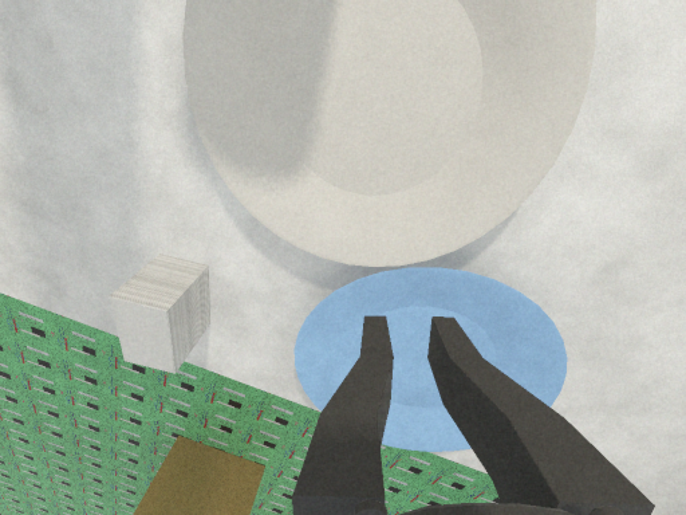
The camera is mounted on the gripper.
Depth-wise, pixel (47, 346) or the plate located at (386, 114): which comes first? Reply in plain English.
Closer: the plate located at (386, 114)
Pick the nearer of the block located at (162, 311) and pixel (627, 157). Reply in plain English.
The nearer one is pixel (627, 157).
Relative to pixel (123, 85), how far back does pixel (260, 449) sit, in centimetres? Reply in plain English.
Depth difference is 151.2 centimetres.
